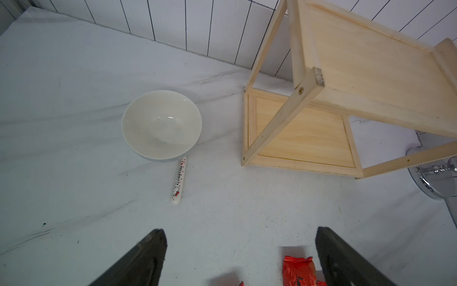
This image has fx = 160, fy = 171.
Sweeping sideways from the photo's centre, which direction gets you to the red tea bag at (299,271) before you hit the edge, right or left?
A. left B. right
B
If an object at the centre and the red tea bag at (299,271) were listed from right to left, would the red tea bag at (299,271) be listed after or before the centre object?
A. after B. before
B
